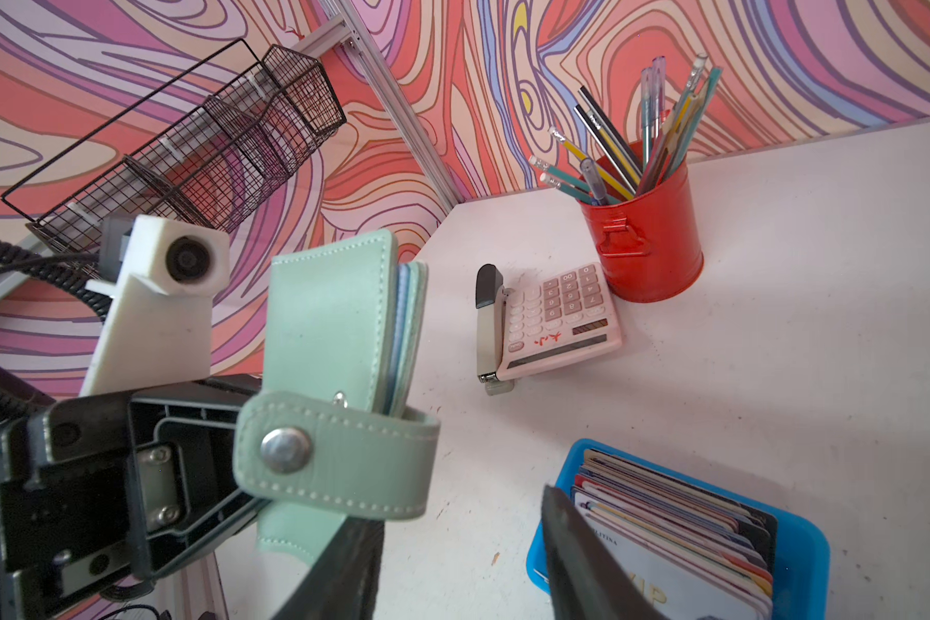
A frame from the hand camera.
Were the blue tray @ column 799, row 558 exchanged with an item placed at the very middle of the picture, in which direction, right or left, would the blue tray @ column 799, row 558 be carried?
Left
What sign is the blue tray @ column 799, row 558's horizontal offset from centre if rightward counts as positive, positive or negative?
Positive
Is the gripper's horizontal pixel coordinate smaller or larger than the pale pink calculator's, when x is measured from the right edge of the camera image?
Larger
